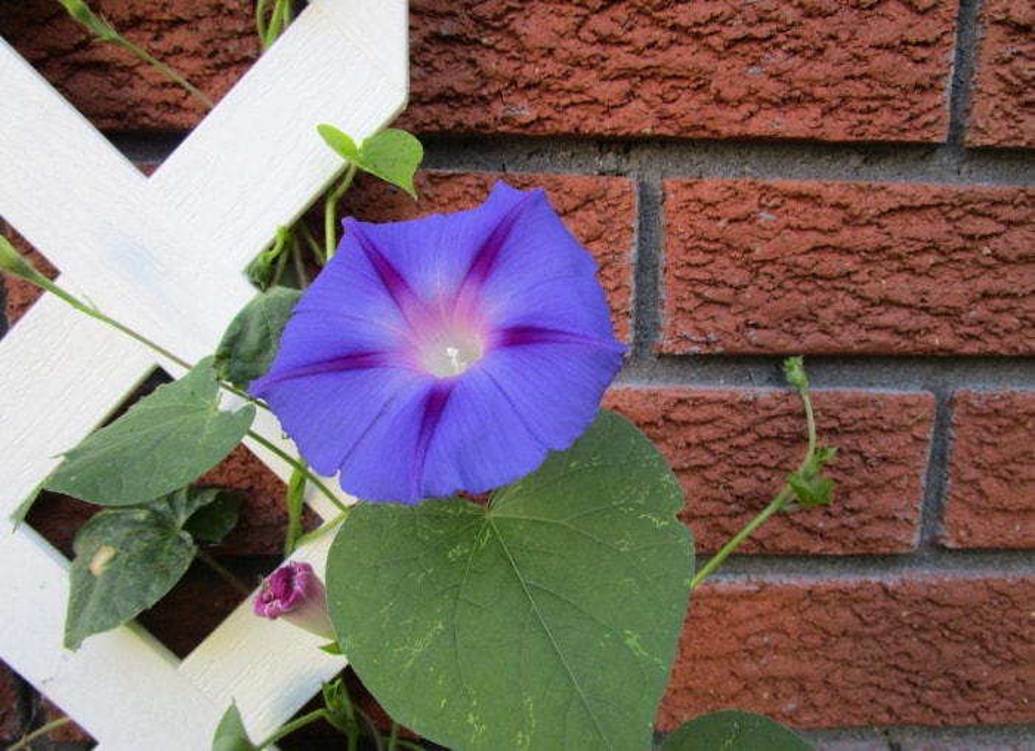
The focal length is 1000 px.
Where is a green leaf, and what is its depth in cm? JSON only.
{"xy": [154, 444], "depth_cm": 25.5}
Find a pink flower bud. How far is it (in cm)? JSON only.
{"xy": [296, 599], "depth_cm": 27.4}
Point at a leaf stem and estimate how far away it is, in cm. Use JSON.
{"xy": [772, 504], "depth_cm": 30.6}
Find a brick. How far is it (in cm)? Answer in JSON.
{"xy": [774, 444], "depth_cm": 33.6}
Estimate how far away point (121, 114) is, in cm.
31.0
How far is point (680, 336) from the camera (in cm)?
33.1
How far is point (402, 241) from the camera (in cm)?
24.0
